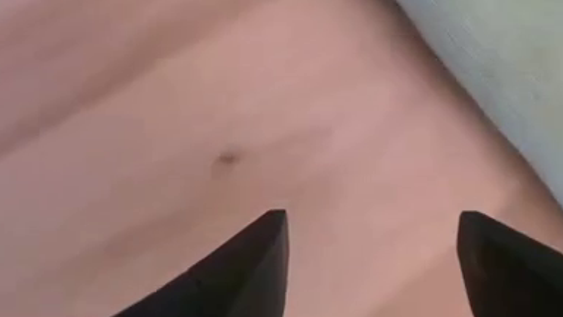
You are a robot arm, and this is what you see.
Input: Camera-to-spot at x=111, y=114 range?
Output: 0.118 m
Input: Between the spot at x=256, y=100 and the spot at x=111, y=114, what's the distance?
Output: 0.036 m
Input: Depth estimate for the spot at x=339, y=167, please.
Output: 0.139 m
